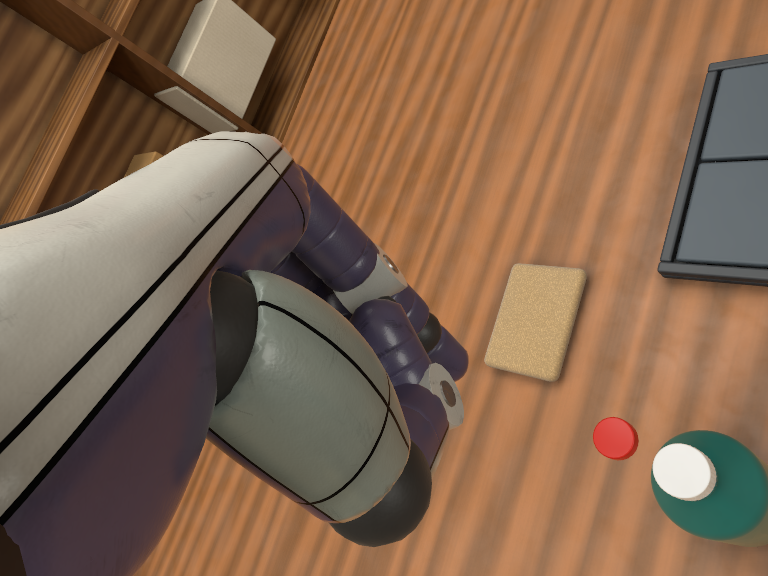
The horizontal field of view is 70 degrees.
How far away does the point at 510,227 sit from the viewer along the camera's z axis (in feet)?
2.494

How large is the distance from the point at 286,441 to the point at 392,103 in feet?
3.378

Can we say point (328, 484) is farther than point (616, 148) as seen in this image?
No

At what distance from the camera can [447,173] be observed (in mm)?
879

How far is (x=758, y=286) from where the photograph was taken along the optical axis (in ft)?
1.772

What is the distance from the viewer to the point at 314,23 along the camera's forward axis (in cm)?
195.8

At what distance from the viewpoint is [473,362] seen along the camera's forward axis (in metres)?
0.720

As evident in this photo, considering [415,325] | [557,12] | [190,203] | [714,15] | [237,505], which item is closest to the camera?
[190,203]

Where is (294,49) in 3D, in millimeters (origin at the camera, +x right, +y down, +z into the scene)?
(-322, -857, 1987)

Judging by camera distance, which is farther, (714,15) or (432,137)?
(432,137)

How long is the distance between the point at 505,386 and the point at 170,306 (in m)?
0.643

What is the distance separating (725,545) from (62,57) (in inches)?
72.33

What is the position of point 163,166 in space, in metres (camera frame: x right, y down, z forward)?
(-0.039, -0.022, 0.099)

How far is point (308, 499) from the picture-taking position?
0.310ft

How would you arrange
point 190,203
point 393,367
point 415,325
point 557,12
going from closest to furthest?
point 190,203 → point 393,367 → point 415,325 → point 557,12

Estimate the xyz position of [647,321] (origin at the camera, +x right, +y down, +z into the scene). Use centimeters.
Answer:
(28.4, 3.6, 59.6)

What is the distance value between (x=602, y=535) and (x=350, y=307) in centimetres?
51.9

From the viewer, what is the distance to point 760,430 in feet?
1.632

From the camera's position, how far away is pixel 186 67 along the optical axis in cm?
159.8

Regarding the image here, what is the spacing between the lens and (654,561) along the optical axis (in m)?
0.513

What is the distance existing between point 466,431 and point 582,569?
0.645ft

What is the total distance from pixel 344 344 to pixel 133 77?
181.7 cm

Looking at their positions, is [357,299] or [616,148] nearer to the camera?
[357,299]
